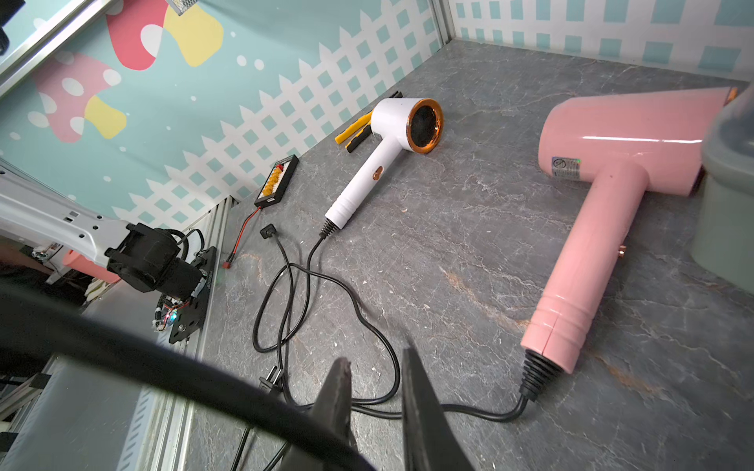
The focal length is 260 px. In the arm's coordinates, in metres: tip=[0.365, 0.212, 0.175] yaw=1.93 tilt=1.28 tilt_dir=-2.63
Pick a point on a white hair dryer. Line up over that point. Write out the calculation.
White hair dryer: pixel (407, 120)
Going straight down, the gripper lands at: (465, 447)
Error right in the picture ~ 0.014 m (measured parallel to the ground, though from here the point appears left of the landing spot)
Error up in the picture ~ 0.345 m
Picture right, in the arm's axes = (cos(yaw), sin(yaw)) = (cos(1.93), sin(1.93)) = (-0.352, 0.936)
Picture up, in the arm's axes = (-sin(yaw), cos(yaw)) = (-0.936, -0.352)
Move = error right * picture right + error up * picture up = 0.014 * (-0.352, 0.936) + 0.345 * (-0.936, -0.352) = (-0.328, -0.108) m
Goal = tip + move = (0.365, 0.212) + (-0.328, -0.108) = (0.037, 0.104) m
Length of the move = sqrt((-0.328)**2 + (-0.108)**2) = 0.345 m
Already lined up (within 0.02 m)? 0.345 >= 0.02, so no
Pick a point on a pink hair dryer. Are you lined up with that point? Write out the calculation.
Pink hair dryer: pixel (624, 143)
Going straight down, the gripper lands at: (465, 447)
Error right in the picture ~ 0.182 m
Error up in the picture ~ 0.168 m
Picture right, in the arm's axes = (cos(yaw), sin(yaw)) = (cos(1.93), sin(1.93)) = (-0.352, 0.936)
Picture up, in the arm's axes = (-sin(yaw), cos(yaw)) = (-0.936, -0.352)
Move = error right * picture right + error up * picture up = 0.182 * (-0.352, 0.936) + 0.168 * (-0.936, -0.352) = (-0.221, 0.111) m
Goal = tip + move = (0.365, 0.212) + (-0.221, 0.111) = (0.144, 0.323) m
Length of the move = sqrt((-0.221)**2 + 0.111**2) = 0.247 m
Lined up (within 0.02 m)? 0.247 >= 0.02, so no
